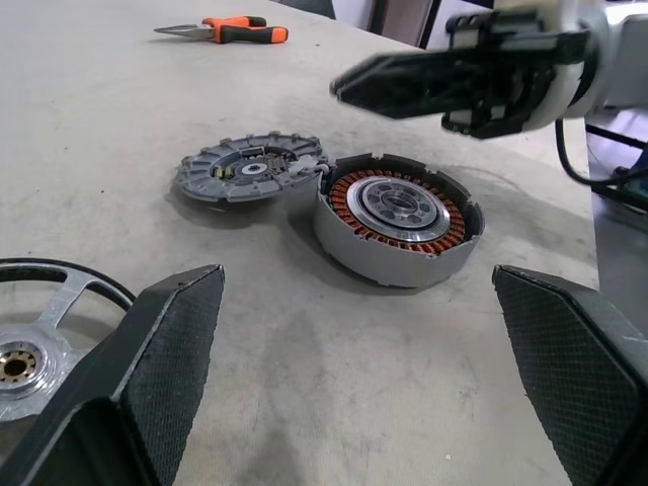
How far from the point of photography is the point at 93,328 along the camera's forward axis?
157mm

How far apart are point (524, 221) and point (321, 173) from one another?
15.4cm

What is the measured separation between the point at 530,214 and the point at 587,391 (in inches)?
9.68

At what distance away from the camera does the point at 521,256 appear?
0.808 ft

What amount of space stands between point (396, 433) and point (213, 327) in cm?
8.9

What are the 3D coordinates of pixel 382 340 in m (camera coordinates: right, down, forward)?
(0.025, 0.044, 0.180)

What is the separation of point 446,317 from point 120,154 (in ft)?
0.712

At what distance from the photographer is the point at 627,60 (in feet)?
0.707

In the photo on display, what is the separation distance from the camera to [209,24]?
44.0 centimetres

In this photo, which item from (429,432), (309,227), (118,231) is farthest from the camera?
(309,227)

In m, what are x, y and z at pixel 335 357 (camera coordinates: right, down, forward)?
(0.004, 0.048, 0.169)

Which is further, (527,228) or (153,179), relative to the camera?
(527,228)

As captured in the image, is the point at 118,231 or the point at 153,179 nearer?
the point at 118,231

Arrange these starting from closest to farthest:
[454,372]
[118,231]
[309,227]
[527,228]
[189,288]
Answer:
[189,288] < [454,372] < [118,231] < [309,227] < [527,228]

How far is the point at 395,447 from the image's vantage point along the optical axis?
0.476ft

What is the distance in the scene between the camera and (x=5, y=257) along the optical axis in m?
0.178

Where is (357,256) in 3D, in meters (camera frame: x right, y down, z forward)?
(0.016, 0.006, 0.194)

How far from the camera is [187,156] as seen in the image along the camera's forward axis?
0.851 feet

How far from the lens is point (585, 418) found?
0.067m

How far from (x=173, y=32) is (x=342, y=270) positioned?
14.40 inches

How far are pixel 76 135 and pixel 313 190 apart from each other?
16.0 cm

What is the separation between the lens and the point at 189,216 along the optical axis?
21.8 centimetres
